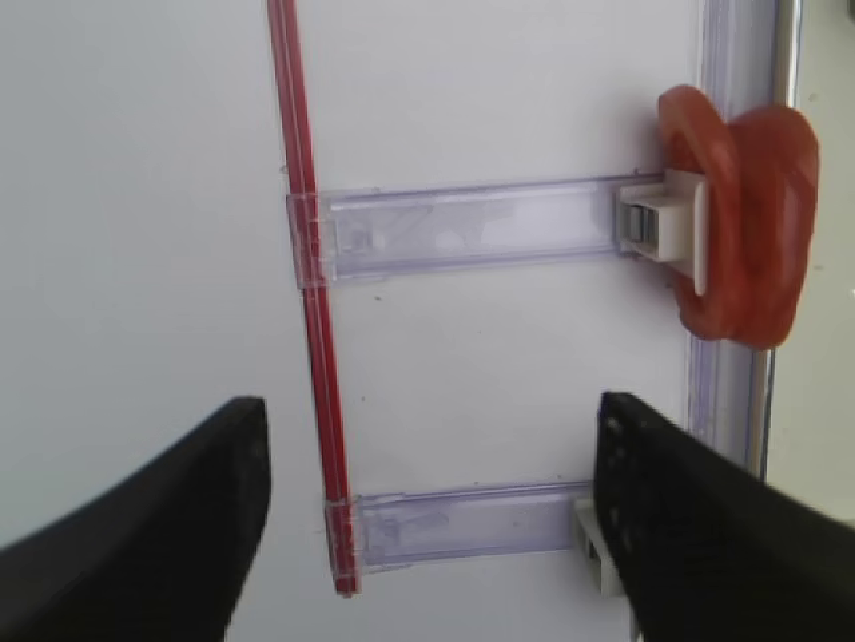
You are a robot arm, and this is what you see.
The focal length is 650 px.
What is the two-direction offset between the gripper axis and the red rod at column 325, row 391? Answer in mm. Go 45 mm to the left and 77 mm down.
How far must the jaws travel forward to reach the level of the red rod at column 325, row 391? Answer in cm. 15.0 cm forward.
